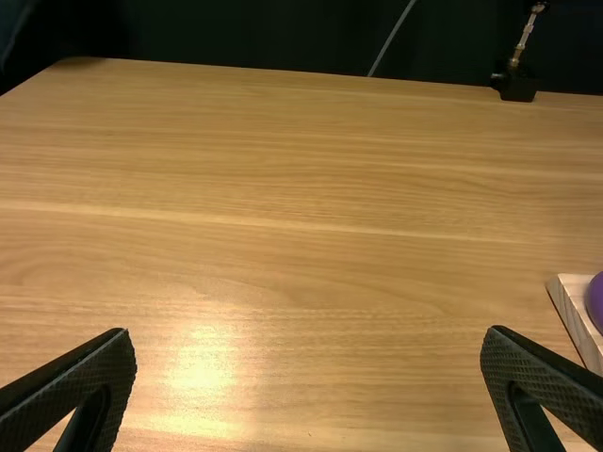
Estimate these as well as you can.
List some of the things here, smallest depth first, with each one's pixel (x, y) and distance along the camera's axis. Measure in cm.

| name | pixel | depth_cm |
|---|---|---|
| light wooden board | [566, 292] | 25.3 |
| light wooden board | [290, 262] | 28.2 |

